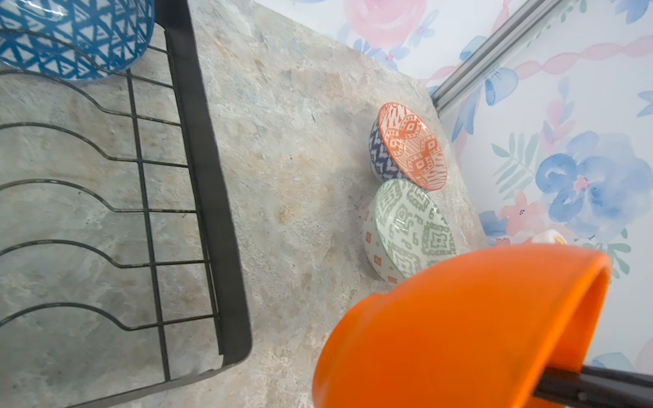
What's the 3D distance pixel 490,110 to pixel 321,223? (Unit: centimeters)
It's about 47.2 cm.
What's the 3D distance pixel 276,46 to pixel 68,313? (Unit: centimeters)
It's about 35.1 cm.
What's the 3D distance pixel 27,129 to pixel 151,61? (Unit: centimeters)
It's about 11.8 cm.
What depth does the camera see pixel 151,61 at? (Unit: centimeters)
It's about 31.6 cm away.
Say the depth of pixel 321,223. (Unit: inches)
13.4 in from the camera.
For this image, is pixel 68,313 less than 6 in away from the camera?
no
